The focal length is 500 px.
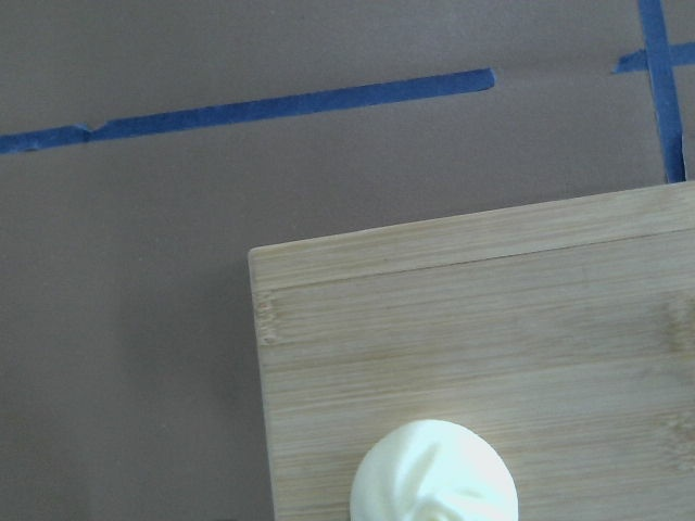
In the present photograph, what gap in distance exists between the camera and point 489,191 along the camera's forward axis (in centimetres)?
22.5

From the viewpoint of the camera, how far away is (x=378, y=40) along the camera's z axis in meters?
0.238

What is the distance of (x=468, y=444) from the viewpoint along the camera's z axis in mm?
181

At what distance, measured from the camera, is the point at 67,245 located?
0.242 m

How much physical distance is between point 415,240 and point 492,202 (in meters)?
0.043

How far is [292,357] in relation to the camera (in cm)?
20.8

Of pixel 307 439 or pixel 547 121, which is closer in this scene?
pixel 307 439

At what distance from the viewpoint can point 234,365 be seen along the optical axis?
0.746ft

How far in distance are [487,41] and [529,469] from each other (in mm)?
187

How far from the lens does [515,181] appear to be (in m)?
0.224

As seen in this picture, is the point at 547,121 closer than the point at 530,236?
No

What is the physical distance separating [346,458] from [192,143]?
160 millimetres

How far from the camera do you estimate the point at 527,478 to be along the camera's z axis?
19.5cm

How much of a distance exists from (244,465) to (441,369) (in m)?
0.098

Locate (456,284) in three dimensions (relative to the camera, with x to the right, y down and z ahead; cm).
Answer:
(4.4, 1.1, 20.5)

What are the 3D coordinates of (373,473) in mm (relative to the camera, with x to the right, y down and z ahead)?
(9, 76, 178)

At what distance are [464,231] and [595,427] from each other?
9.1 centimetres

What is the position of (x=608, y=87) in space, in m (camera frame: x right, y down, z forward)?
(0.116, -0.077, 0.225)

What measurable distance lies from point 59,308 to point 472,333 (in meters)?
0.192

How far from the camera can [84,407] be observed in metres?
0.233
